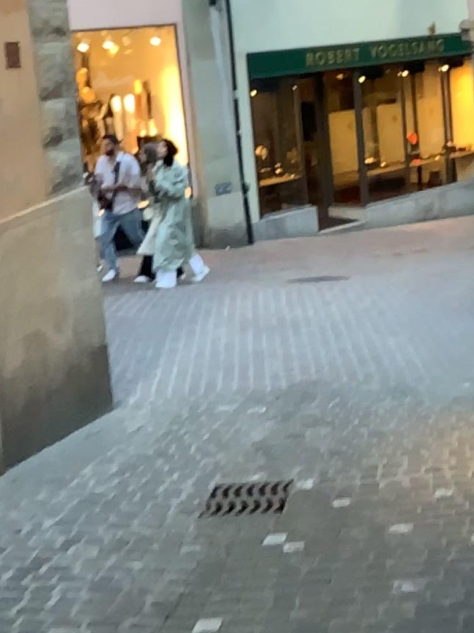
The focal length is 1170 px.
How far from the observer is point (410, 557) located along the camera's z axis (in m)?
4.05

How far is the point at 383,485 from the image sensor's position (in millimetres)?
4896

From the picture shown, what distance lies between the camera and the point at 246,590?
3956 mm

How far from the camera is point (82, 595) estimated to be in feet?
13.1

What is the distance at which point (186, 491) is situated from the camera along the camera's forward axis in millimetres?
5109
